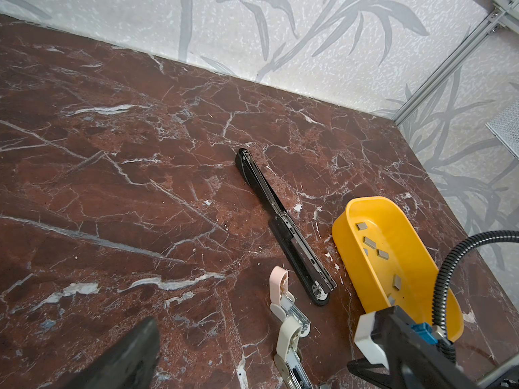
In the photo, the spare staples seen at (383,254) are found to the right of the gripper.
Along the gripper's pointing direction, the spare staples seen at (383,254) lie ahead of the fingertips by 12 inches.
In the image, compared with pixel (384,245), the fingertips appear lower.
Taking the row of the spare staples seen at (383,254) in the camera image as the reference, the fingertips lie below it.
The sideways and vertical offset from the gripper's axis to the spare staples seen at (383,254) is 9 inches to the right and 8 inches down.
